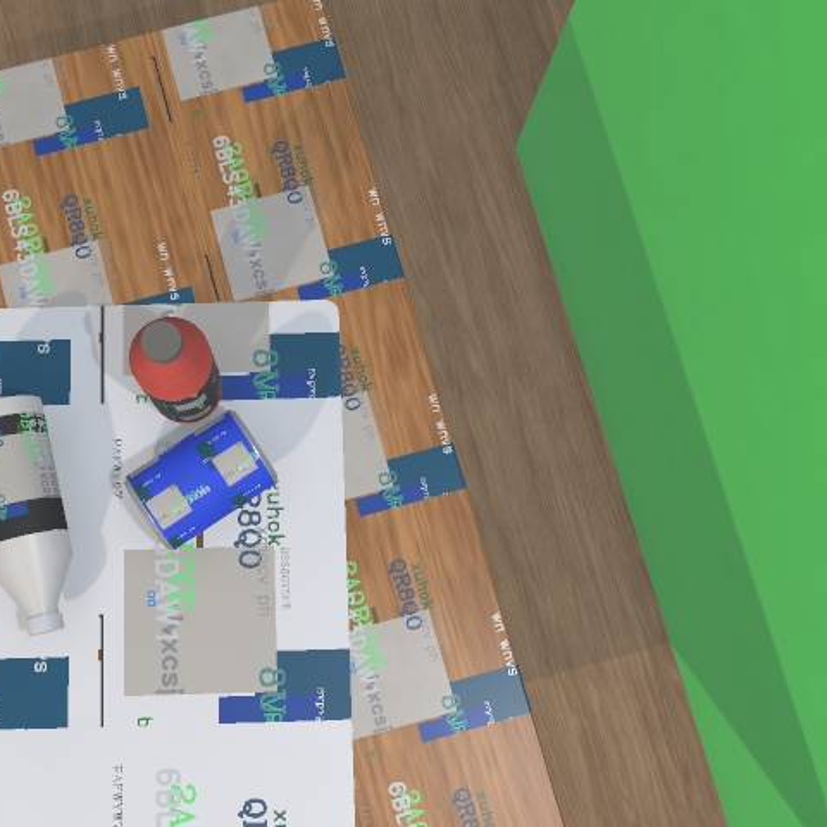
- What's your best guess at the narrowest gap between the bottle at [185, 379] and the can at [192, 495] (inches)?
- about 0.5 inches
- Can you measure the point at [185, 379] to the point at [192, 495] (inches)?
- about 4.2 inches
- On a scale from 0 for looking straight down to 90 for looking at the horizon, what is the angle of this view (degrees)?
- about 11°
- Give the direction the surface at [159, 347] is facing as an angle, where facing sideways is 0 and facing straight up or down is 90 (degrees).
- about 89°
